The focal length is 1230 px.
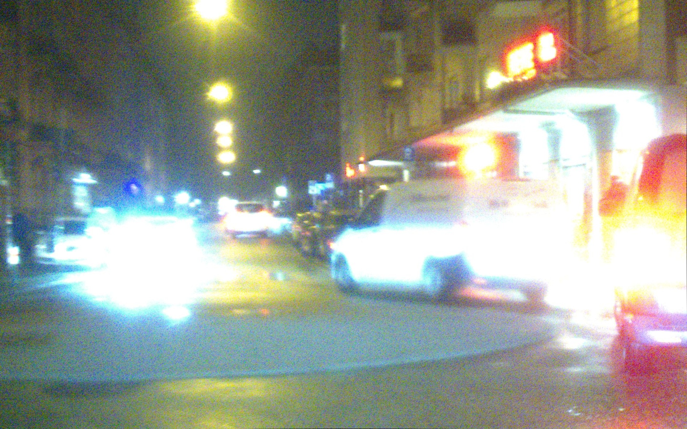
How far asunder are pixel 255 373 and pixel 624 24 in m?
15.8

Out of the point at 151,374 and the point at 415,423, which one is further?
the point at 151,374

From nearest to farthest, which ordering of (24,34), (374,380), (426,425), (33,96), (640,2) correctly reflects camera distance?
1. (426,425)
2. (374,380)
3. (640,2)
4. (24,34)
5. (33,96)

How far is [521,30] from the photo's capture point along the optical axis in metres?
31.6

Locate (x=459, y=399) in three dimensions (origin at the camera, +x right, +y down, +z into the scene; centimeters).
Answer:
(87, 138, 901)

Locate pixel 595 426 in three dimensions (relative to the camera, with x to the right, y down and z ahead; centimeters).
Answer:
(168, 142, 809)

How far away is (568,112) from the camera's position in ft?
88.8

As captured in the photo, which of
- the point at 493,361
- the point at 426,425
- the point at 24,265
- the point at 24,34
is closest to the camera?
the point at 426,425

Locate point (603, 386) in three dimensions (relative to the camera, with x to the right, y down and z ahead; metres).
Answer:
(2.02, 1.35, 9.43)

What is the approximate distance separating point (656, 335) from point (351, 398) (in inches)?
90.6

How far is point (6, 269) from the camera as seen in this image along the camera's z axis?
82.3 feet

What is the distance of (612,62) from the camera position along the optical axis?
24848 mm

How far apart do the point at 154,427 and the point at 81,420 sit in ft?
2.22

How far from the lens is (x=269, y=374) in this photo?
10.2 m

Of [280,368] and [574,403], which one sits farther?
[280,368]

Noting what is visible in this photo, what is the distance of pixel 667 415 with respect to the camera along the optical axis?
8485 millimetres

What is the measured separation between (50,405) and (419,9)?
3962cm

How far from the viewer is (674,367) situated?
29.1 feet

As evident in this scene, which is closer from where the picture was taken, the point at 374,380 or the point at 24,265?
the point at 374,380

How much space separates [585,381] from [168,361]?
366 cm

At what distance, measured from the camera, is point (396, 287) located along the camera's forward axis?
63.6 ft

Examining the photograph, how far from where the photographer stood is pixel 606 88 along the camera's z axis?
2267 cm

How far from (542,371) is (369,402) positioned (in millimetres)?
2078
